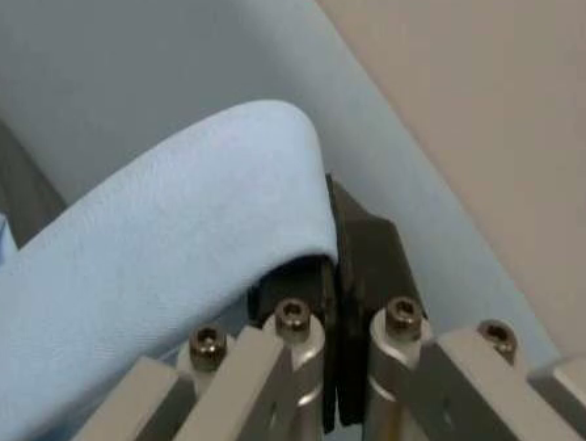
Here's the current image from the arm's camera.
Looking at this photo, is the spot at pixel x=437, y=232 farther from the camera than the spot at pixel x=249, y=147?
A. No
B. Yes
B
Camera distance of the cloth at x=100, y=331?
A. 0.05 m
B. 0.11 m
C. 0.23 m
B
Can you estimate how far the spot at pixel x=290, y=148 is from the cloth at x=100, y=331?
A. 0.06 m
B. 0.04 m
A
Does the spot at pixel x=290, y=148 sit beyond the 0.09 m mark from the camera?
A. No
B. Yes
B
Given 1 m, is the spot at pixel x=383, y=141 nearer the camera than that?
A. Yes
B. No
A
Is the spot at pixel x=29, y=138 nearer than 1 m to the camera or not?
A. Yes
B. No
A
